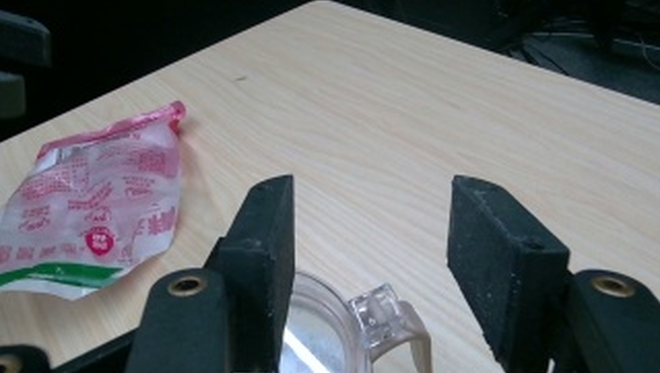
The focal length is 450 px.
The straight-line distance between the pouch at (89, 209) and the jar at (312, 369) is 0.240 meters.
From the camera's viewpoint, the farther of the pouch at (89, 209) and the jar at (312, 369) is the pouch.
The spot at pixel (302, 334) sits 0.191 meters from the camera.
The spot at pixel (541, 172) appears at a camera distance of 0.358 meters.
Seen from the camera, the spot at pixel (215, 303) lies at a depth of 0.064 meters.
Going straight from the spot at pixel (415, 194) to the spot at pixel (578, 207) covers 0.120 meters.
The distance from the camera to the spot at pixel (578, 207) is 0.328 meters.
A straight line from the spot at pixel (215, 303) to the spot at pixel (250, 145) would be 0.374 meters long.
